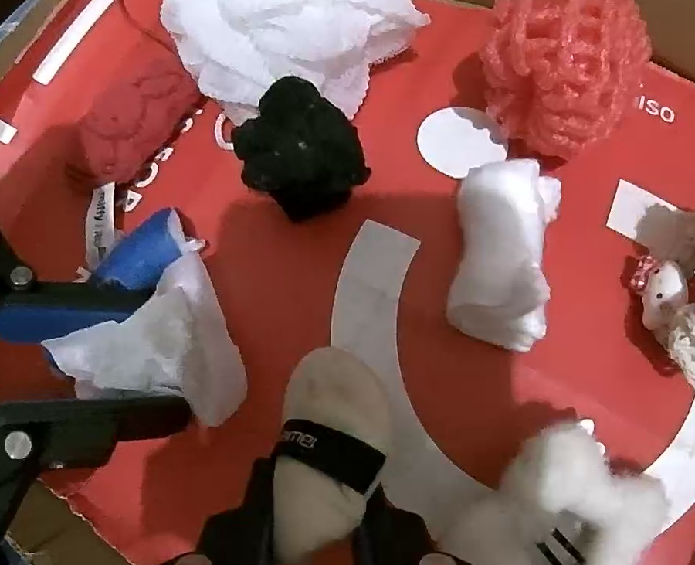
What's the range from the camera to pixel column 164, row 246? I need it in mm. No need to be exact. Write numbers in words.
One hundred fifty-two millimetres.

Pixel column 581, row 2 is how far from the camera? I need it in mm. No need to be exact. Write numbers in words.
Ninety-nine millimetres.

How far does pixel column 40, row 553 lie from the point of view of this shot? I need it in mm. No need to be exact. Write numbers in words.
One hundred five millimetres.

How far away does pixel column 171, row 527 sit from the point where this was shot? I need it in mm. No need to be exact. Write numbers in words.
One hundred thirty-one millimetres.

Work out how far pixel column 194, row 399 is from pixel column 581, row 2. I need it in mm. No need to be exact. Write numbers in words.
One hundred fifty-one millimetres.

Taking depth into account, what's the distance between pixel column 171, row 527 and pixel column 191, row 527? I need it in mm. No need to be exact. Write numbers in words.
Eight millimetres.

